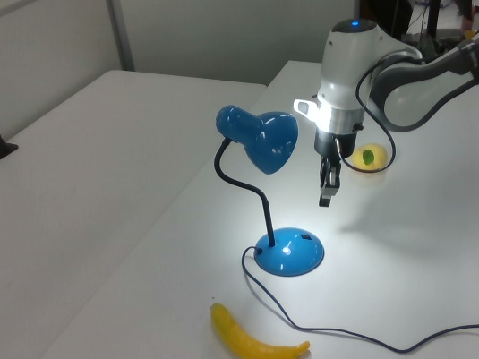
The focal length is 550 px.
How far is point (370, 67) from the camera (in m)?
0.886
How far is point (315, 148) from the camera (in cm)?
99.3
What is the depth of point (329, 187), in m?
0.987
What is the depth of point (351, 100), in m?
0.909
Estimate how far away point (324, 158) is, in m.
1.030
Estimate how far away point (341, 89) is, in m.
0.897
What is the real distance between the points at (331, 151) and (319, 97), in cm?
9.9
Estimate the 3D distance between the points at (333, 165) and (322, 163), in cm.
3.0
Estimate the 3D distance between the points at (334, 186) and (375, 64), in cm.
22.4
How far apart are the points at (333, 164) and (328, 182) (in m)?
0.034
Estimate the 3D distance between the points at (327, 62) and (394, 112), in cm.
15.1
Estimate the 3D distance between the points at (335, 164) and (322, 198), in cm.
9.8
